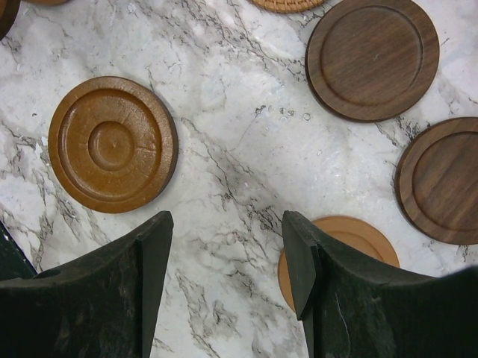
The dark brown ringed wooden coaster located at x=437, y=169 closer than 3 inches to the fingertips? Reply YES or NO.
NO
